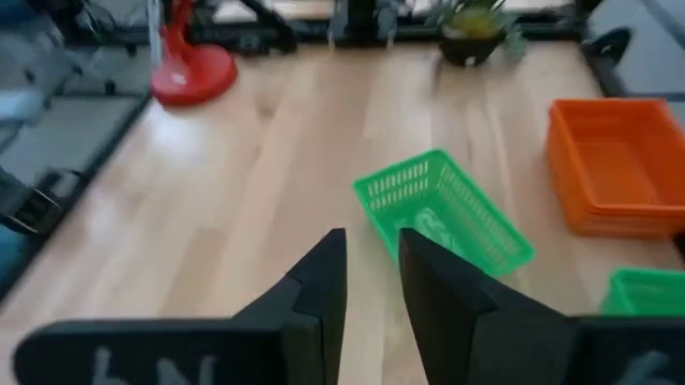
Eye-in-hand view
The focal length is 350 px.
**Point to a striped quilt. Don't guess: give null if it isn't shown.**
null

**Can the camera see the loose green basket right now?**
Yes.

